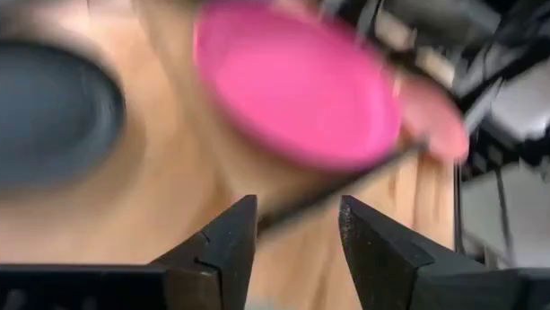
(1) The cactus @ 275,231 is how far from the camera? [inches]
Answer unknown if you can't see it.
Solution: unknown
(2) Going by depth from the camera, is the magenta plate @ 296,87 the nearer one relative to point 418,73? Write 1 for yes and 0 for no. Answer unknown if you can't see it.
Solution: 1
(3) How far does point 9,18 lie from the point of view of this shot? [inches]
Solution: 13.9 in.
